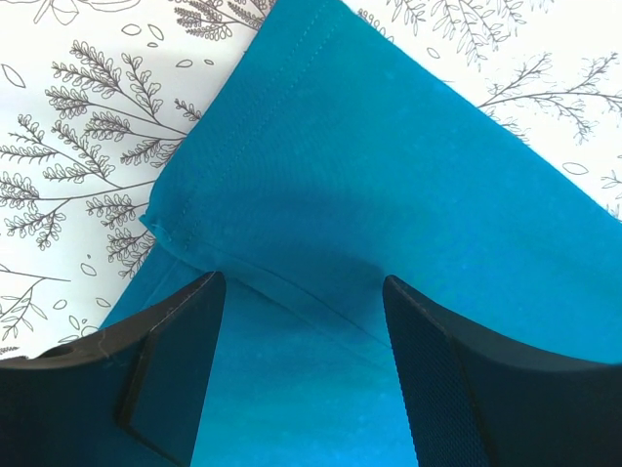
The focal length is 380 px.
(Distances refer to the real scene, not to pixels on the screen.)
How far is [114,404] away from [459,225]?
0.14 m

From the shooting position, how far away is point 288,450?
0.18 m

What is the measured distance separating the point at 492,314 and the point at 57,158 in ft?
0.62

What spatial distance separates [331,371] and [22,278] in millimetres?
136

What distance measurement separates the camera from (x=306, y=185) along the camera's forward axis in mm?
148

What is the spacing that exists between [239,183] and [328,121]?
0.04 metres

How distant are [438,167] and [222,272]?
0.09 metres

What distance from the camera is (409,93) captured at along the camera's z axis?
14.3 cm

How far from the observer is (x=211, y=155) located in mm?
144

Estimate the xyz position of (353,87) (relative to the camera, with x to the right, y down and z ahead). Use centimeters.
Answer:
(1.6, -5.4, 14.1)

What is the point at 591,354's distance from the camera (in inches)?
6.79

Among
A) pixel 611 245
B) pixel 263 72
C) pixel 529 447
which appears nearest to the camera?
pixel 529 447

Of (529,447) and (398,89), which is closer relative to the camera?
(529,447)

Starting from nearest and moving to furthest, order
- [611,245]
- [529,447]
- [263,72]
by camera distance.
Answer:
[529,447], [263,72], [611,245]

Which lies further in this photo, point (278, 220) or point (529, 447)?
point (278, 220)

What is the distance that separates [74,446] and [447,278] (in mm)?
140

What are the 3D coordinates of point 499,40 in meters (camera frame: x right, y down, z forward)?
(0.071, -0.072, 0.144)

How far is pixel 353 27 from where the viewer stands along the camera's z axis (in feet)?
0.45

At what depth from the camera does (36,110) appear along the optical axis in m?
0.14

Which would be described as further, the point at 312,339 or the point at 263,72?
the point at 312,339

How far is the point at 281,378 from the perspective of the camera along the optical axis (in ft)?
0.56

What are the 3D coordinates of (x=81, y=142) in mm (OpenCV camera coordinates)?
(-87, -35, 143)

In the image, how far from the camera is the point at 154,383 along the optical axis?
84 millimetres
